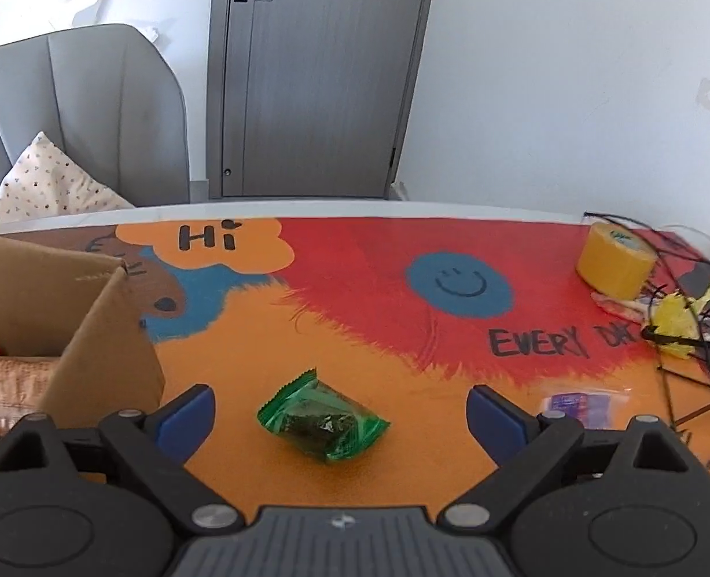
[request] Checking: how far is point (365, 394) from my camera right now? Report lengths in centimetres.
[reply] around 25.1 cm
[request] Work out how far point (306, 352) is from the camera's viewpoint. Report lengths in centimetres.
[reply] around 27.0 cm
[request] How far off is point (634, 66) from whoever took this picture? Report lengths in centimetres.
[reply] around 66.4 cm
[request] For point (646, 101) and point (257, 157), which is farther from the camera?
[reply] point (257, 157)
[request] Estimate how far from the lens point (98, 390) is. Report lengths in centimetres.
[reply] around 13.1 cm
